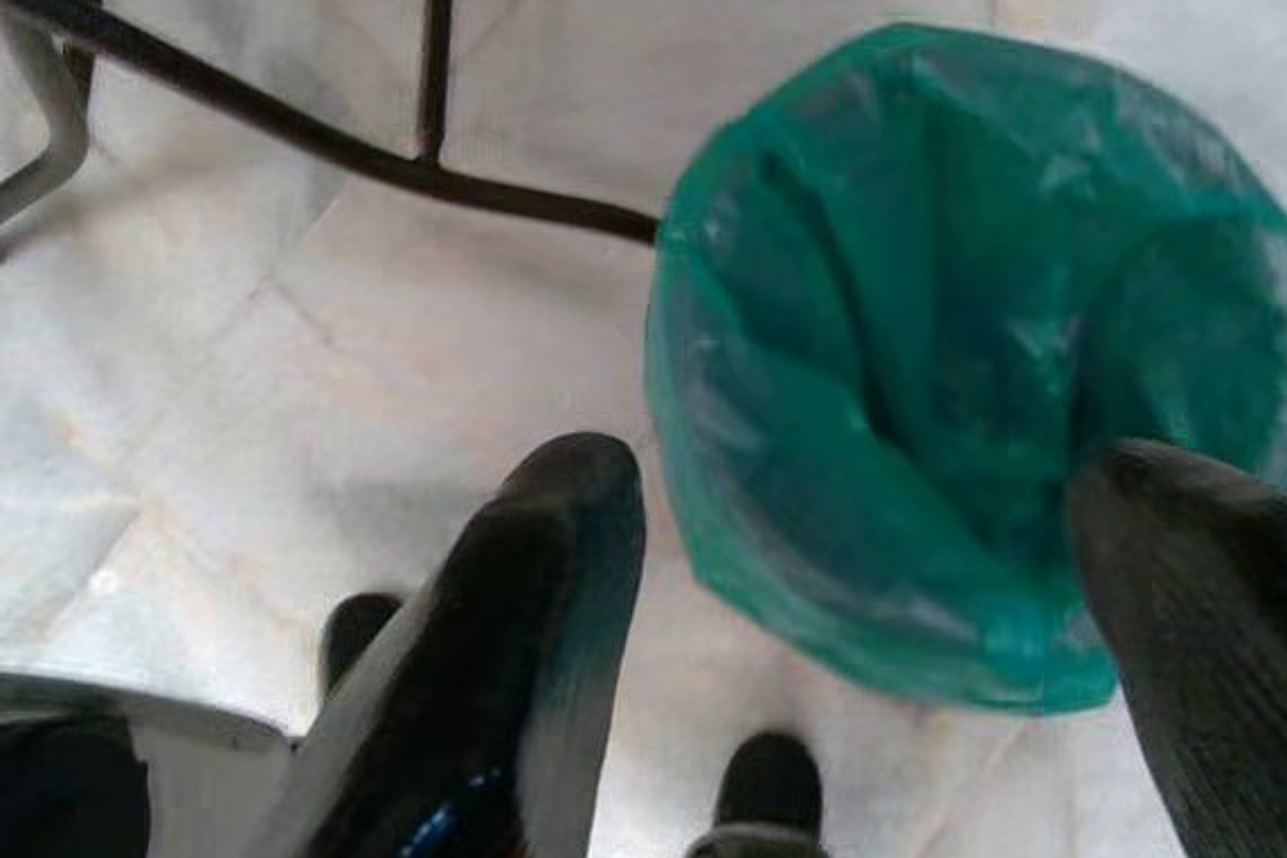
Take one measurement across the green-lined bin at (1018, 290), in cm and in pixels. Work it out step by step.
Real size ≈ 29.7 cm
Edges: (745, 613), (1178, 101)
Size in pixels = sqrt((1178 - 745)^2 + (613 - 101)^2) = 671 px
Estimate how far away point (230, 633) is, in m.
0.650
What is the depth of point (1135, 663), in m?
0.087
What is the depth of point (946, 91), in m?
0.401
